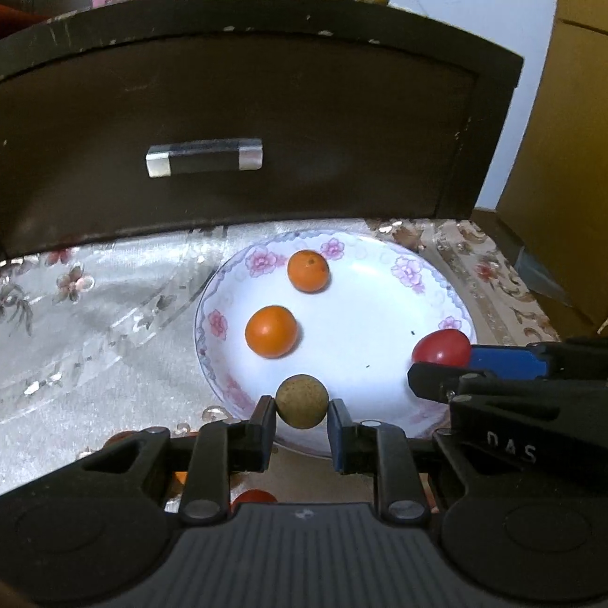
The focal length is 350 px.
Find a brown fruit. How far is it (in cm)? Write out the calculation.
Pixel: (301, 401)
Opposite edges: (296, 428), (306, 374)
Size in pixels = sqrt((306 - 296)^2 + (428 - 374)^2) = 55 px
Real size: about 2.4 cm
Distance = focal length * real size / size in pixels = 350 * 2.4 / 55 = 15.3 cm
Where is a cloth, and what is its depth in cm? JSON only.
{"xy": [67, 365], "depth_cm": 20.8}
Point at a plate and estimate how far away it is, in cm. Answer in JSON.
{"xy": [436, 281], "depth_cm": 24.4}
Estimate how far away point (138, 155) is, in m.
0.231
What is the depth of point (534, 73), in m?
0.524
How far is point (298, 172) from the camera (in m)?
0.275
